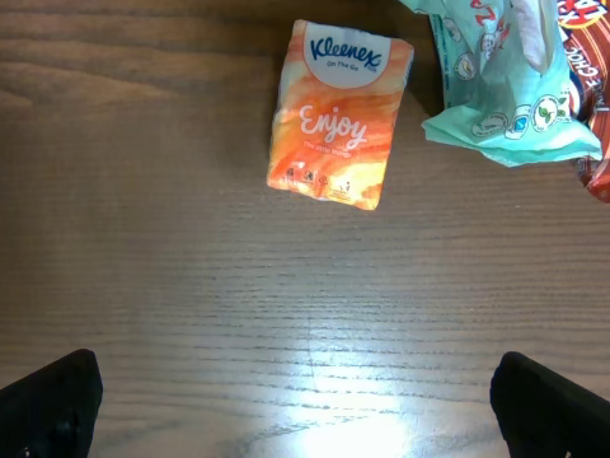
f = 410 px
Please report the distance between the lens and the green packet located at column 506, row 118.
(A) 357 mm
(B) 160 mm
(C) 239 mm
-> B
Is the green packet located at column 506, row 118 right of the gripper or left of it?
(A) right
(B) left
-> A
